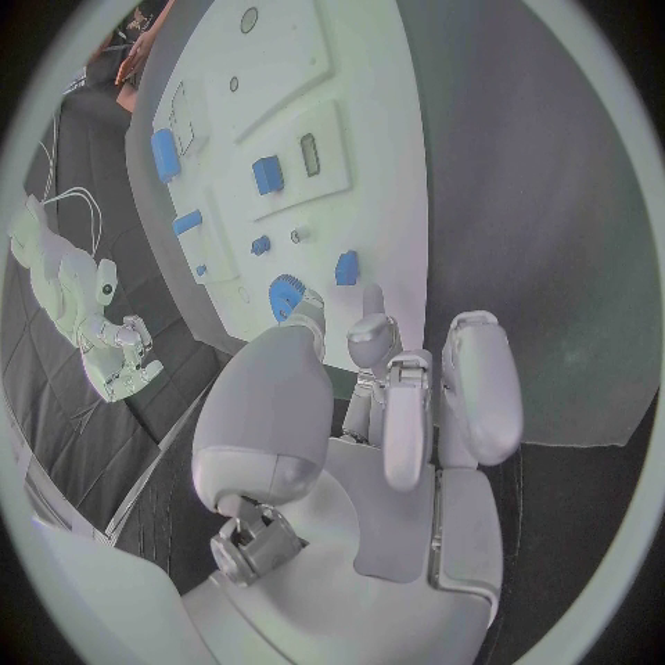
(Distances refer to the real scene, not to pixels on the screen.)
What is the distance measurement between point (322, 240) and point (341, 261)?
0.031m

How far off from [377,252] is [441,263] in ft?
0.163

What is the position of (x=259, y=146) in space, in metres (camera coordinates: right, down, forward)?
(-0.066, -0.132, 0.125)

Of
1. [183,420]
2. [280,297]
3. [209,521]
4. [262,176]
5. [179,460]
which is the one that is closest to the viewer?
[262,176]

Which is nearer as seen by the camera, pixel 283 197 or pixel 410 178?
pixel 410 178

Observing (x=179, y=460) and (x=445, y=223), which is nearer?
(x=445, y=223)

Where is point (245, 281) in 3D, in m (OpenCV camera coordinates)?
(-0.127, -0.060, 0.246)

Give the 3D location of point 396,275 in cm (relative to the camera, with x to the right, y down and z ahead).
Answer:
(4.8, -3.8, 14.1)

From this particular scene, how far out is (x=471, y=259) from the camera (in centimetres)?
11.2

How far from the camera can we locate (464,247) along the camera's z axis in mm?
111

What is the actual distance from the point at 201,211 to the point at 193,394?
1.320 m

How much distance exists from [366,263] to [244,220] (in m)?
0.145

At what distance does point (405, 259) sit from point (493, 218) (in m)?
0.070

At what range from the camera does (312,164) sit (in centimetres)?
11.6

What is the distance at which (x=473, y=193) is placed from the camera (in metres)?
0.091

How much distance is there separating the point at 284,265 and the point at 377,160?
128mm

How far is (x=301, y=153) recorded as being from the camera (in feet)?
0.377

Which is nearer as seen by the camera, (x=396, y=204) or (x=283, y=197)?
(x=396, y=204)

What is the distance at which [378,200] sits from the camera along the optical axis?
0.118 metres

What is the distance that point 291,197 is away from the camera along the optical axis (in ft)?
0.458

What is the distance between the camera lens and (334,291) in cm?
18.1

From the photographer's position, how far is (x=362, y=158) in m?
0.107

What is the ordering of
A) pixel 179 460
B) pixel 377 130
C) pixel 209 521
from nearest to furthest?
pixel 377 130 → pixel 209 521 → pixel 179 460
